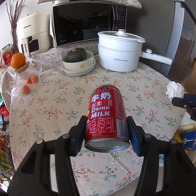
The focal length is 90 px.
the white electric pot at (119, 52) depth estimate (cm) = 36
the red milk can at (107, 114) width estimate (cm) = 4
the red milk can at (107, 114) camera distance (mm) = 94
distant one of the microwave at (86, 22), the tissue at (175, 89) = microwave
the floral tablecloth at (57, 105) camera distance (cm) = 29
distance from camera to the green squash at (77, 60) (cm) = 37
